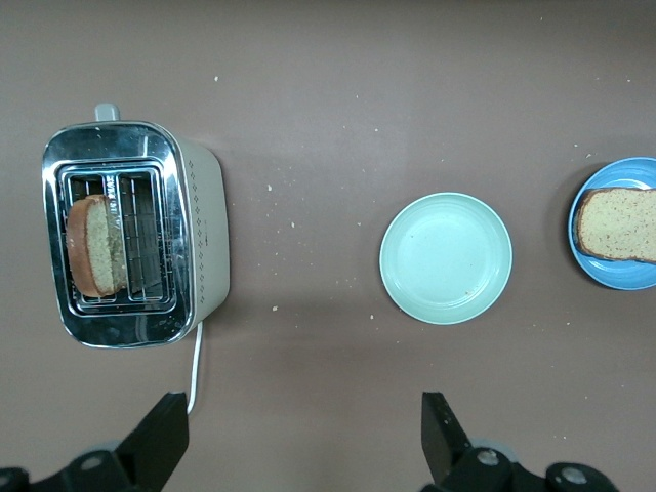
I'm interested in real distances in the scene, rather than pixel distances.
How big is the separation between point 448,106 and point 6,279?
0.73 meters

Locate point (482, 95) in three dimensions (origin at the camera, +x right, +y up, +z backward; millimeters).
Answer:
(224, 229, -586)

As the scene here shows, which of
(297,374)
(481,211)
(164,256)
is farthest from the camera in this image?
(297,374)

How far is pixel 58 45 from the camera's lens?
1.886 feet

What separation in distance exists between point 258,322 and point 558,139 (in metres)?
0.53

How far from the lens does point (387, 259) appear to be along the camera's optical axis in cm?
59.6

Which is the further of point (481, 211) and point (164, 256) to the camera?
point (481, 211)

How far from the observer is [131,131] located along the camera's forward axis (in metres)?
0.41

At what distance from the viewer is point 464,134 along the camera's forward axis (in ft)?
1.94

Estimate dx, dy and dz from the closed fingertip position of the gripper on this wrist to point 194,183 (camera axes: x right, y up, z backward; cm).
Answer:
(-14.6, 13.8, -28.7)

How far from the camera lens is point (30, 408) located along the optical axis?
634mm

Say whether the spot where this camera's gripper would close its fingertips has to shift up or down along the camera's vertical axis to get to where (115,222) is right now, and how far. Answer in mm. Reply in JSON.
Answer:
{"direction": "up", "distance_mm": 91}

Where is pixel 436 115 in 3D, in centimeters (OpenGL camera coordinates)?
(15.6, 20.0, -58.9)

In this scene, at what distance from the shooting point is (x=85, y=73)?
57.9 cm

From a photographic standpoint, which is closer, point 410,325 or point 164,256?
point 164,256

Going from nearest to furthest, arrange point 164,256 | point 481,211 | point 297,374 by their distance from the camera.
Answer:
point 164,256
point 481,211
point 297,374

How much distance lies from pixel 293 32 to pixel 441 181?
30.9cm

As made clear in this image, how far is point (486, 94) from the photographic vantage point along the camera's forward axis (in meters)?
0.59

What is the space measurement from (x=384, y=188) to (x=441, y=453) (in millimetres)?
505

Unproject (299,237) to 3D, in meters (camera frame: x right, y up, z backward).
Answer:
(-0.048, 0.020, -0.606)

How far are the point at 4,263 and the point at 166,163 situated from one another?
401mm

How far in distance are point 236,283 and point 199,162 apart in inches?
8.04

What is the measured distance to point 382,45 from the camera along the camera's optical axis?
57.8cm

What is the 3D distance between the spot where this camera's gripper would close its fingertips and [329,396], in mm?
499

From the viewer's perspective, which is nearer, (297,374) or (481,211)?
(481,211)

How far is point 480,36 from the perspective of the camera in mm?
577

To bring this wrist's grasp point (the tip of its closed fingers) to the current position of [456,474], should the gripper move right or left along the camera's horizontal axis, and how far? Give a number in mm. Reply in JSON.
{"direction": "right", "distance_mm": 42}
